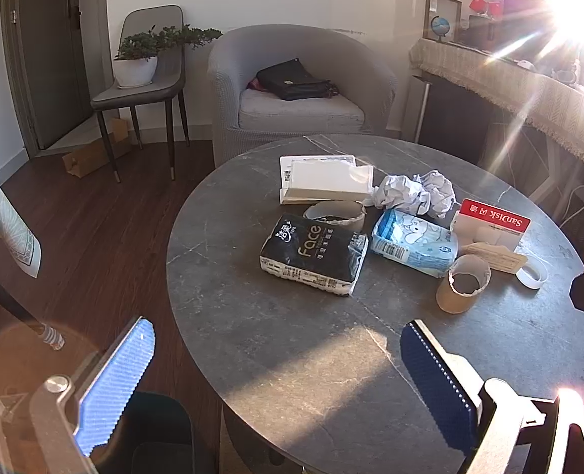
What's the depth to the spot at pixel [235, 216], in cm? In camera coordinates, the spot at pixel [235, 216] has a depth of 29.4cm.
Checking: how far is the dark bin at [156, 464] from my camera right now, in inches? From the viewpoint of this photo, the dark bin at [156, 464] is 18.7in away.
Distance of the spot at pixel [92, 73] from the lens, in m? Looking through the camera, the spot at pixel [92, 73] is about 2.051m away.
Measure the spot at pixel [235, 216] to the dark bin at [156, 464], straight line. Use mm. The Euclidean distance from the spot at pixel [235, 216] to the dark bin at [156, 464] measures 577mm.
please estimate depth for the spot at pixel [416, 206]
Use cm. The distance between the lens and the spot at pixel [416, 206] is 28.3cm.
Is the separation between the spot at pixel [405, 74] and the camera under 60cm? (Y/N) N
